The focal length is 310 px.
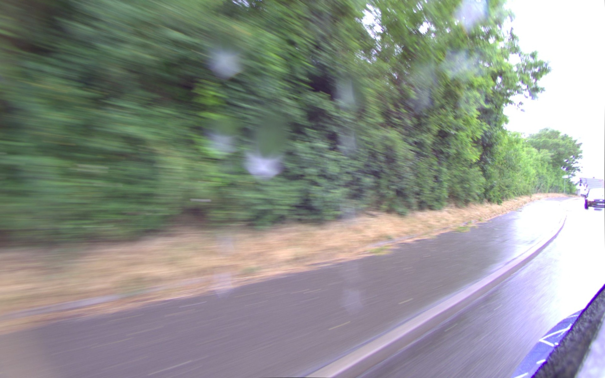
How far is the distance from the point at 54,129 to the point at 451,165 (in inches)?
481

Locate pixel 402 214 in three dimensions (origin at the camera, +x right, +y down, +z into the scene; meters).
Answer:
(3.01, 0.81, 9.06)

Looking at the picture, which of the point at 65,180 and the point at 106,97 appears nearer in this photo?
the point at 65,180

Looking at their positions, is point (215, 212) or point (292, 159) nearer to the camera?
point (215, 212)

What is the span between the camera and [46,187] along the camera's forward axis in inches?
153

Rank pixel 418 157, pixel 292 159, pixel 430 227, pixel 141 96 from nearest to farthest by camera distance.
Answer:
pixel 141 96 → pixel 292 159 → pixel 430 227 → pixel 418 157

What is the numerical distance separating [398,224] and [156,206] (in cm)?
611

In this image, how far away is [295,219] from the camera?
646cm

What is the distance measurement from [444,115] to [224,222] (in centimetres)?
844

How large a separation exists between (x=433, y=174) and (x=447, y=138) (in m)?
1.39

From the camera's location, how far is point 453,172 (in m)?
12.1

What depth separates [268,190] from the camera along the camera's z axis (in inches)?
220

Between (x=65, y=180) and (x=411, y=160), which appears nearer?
(x=65, y=180)

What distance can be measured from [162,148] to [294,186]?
2411 mm

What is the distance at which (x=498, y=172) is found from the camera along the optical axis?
18144mm

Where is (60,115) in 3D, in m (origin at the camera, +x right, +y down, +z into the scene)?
(-2.89, -0.82, 3.81)

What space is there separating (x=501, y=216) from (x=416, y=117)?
708 centimetres

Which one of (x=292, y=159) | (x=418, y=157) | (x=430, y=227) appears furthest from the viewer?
(x=418, y=157)

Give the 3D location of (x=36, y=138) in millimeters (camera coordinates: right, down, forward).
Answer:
(-3096, -535, 3696)

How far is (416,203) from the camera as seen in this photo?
9.77 meters

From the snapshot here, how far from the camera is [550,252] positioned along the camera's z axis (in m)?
7.39

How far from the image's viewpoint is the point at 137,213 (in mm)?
4382

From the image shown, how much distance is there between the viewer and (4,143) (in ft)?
13.2
